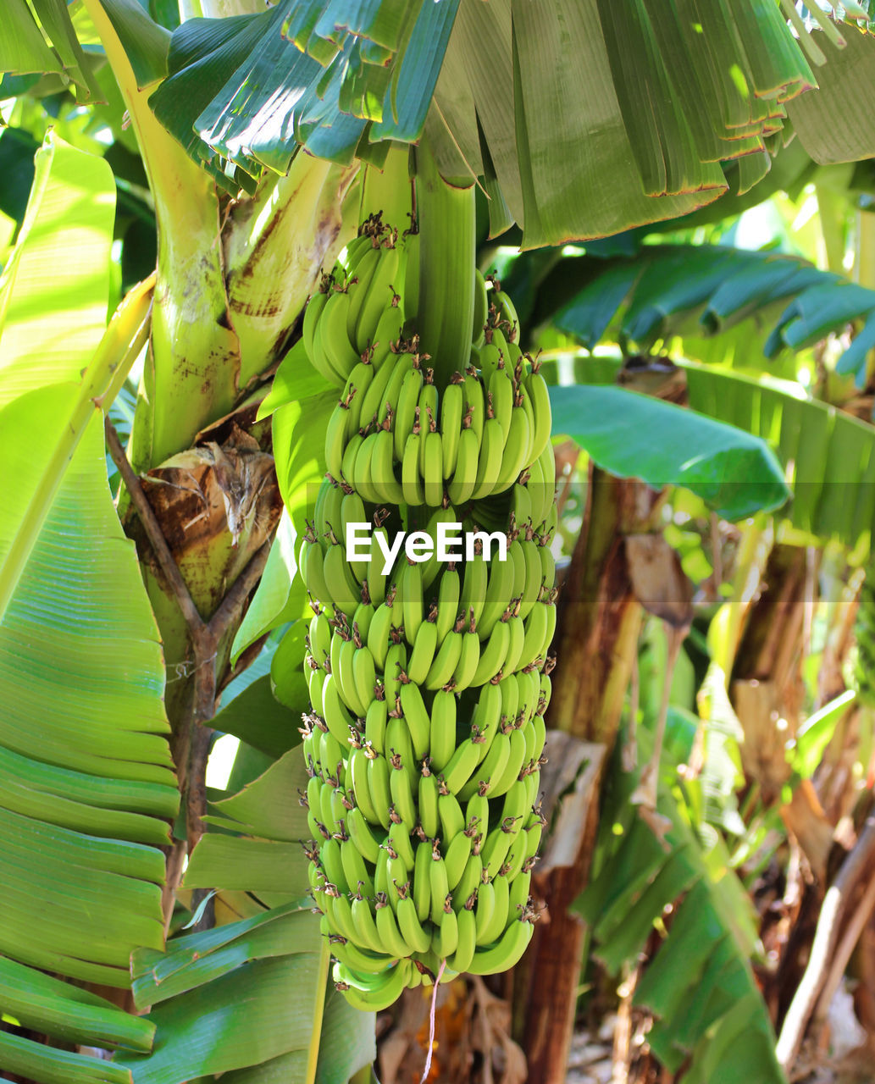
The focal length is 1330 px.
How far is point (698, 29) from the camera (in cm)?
166.2
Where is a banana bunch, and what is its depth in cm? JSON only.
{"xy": [429, 660], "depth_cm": 177.3}
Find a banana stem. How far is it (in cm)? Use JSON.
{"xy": [444, 269], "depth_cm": 188.1}
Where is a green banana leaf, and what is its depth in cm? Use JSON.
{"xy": [671, 447], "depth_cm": 272.1}
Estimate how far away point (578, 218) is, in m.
1.774
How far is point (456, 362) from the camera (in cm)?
191.5
